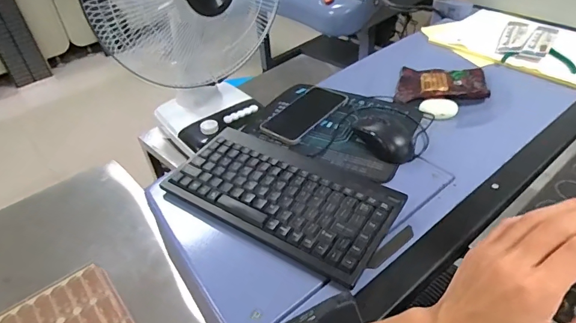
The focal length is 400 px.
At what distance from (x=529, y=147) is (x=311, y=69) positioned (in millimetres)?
1115

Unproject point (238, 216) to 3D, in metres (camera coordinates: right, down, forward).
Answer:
(-0.061, 0.068, 0.496)

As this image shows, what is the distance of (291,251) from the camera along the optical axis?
458 millimetres

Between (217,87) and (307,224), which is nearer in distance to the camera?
(307,224)

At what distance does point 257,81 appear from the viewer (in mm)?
1522

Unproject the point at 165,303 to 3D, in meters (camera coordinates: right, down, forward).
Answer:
(-0.230, 0.267, 0.750)

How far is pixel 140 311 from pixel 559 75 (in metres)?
0.894

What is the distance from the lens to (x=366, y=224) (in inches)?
18.28

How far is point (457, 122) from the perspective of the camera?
668 mm

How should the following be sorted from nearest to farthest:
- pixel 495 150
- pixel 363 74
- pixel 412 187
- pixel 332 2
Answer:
pixel 412 187 → pixel 495 150 → pixel 363 74 → pixel 332 2

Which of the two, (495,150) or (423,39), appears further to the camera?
(423,39)

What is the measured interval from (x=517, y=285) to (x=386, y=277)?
7.20 inches

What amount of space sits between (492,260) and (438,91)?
1.649 feet

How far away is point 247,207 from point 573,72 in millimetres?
658

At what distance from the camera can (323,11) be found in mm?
1612

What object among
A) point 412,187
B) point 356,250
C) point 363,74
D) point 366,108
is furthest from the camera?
point 363,74

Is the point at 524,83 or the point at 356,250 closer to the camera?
the point at 356,250

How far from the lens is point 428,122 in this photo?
25.84 inches

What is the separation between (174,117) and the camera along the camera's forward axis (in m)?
1.173

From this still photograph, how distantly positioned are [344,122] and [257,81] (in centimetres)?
91.4

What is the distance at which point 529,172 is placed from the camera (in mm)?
551

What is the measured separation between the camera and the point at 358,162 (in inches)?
23.13

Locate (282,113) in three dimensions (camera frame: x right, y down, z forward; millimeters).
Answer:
(-10, -83, 695)
